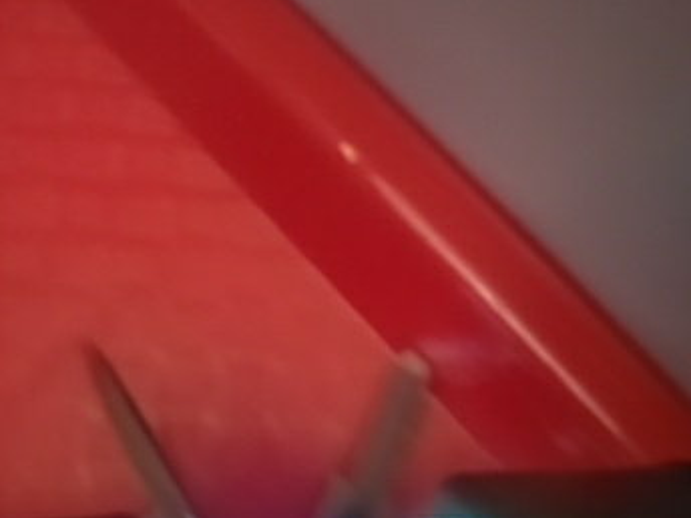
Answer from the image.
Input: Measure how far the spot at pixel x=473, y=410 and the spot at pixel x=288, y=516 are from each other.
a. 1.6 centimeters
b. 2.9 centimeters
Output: b
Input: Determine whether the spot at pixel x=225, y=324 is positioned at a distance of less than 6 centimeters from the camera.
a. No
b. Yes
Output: a
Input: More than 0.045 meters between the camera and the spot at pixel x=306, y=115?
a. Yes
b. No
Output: a
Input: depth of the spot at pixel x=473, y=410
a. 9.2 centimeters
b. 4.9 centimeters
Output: a
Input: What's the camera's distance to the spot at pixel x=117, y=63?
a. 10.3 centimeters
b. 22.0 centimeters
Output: a
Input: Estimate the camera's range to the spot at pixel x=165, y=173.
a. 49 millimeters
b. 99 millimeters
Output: b
